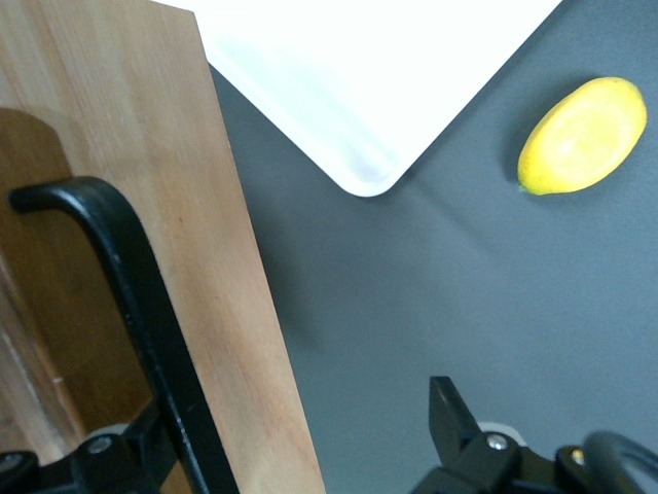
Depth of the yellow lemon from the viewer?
about 250 mm

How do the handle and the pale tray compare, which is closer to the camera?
the handle

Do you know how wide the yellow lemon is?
about 56 mm

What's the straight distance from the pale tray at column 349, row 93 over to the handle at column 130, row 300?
about 278 mm

